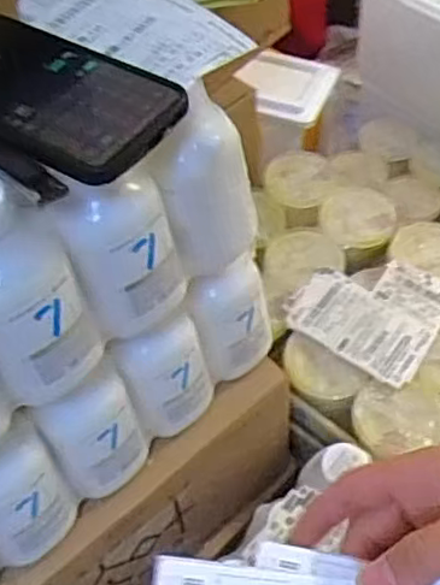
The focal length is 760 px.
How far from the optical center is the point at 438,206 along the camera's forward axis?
3.423 ft

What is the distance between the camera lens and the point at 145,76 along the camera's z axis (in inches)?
16.91

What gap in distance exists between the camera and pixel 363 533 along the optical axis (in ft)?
1.26

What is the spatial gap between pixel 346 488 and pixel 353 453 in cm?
27.1

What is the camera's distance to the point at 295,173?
88.6 cm

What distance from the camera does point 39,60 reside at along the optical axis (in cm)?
44.5

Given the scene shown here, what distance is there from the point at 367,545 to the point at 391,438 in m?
0.32

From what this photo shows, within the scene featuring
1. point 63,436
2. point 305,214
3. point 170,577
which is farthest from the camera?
point 305,214

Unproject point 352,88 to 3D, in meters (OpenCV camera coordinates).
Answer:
(0.255, -0.393, 1.429)

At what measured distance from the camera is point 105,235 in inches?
17.43

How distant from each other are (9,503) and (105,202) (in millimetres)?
222

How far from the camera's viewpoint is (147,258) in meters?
0.47

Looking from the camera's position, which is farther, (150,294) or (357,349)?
(357,349)

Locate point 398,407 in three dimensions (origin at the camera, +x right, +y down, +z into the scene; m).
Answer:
(0.167, 0.107, 0.709)

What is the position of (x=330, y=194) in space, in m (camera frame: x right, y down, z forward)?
(0.129, -0.115, 0.873)

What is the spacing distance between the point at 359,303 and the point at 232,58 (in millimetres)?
380

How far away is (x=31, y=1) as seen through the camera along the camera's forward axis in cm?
50.4

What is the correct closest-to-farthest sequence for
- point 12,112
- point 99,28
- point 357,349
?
point 12,112 < point 99,28 < point 357,349

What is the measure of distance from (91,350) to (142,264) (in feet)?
0.21

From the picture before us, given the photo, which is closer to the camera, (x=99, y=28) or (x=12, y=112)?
(x=12, y=112)

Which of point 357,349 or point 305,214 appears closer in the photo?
point 357,349

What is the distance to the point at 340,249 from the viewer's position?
82.4 cm

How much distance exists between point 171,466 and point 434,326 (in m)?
0.31
